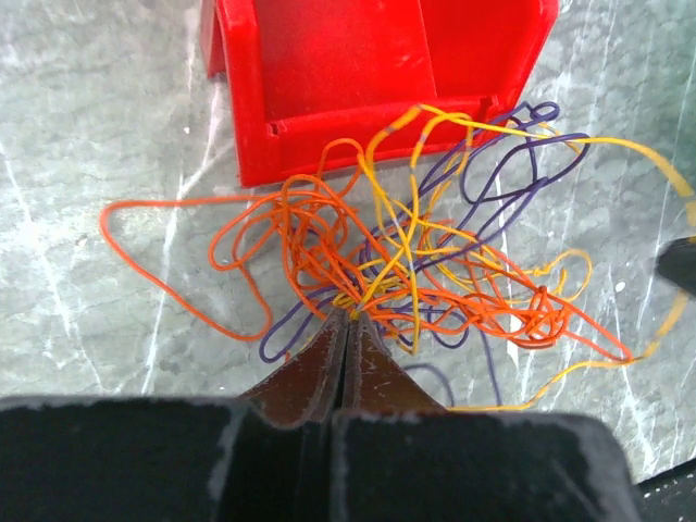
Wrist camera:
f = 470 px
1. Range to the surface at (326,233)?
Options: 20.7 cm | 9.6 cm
20.7 cm
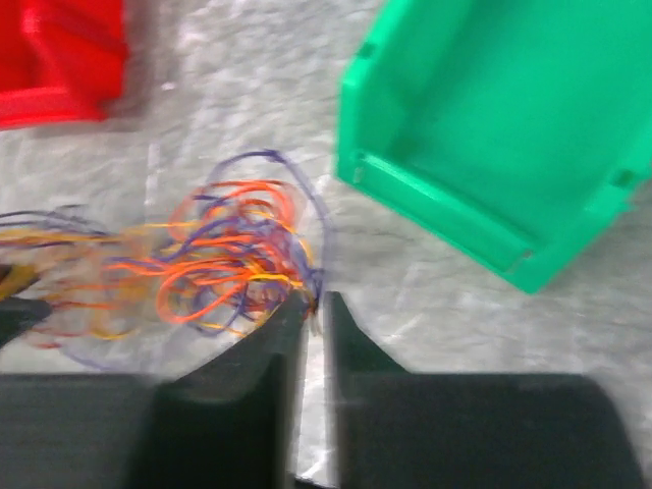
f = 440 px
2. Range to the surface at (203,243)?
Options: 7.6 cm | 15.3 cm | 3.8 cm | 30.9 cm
30.9 cm
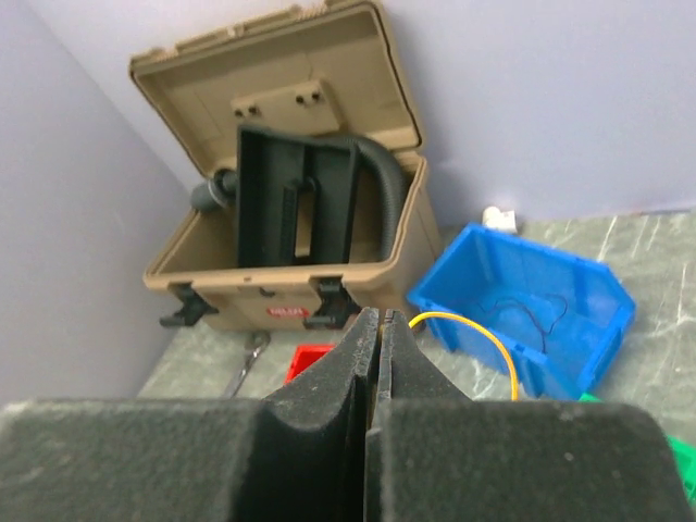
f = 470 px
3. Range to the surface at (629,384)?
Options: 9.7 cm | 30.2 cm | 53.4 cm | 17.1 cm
53.4 cm
